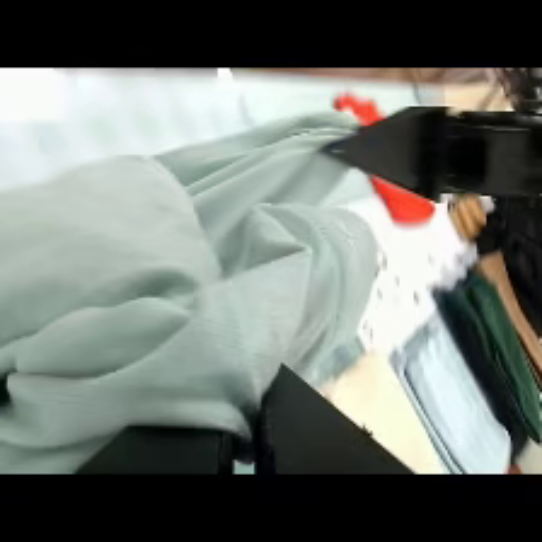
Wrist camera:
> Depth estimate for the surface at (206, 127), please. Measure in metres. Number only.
0.849
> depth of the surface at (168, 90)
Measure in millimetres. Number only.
813
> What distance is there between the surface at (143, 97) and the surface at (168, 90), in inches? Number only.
2.2
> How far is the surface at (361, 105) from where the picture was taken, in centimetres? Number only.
124.9
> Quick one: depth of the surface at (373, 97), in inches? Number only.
52.5
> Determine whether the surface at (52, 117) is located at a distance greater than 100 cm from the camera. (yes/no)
no
